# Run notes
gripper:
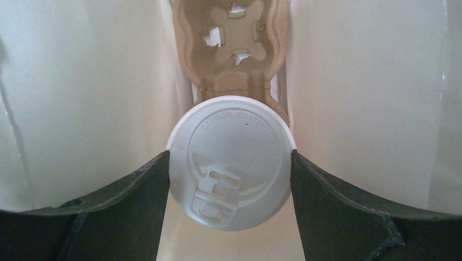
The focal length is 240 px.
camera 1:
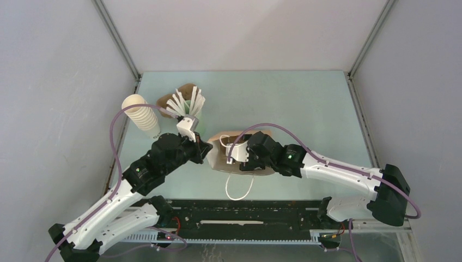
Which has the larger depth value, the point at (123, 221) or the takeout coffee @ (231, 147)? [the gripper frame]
the takeout coffee @ (231, 147)
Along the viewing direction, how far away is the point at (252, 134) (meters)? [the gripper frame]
roughly 0.140 meters
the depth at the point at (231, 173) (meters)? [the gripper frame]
roughly 0.145 meters
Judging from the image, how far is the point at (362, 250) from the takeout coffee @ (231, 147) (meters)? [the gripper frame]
roughly 0.089 meters
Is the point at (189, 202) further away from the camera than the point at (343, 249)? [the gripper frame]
yes
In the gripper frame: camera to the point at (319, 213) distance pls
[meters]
roughly 0.096 meters
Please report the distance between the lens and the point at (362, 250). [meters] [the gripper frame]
roughly 0.066 meters
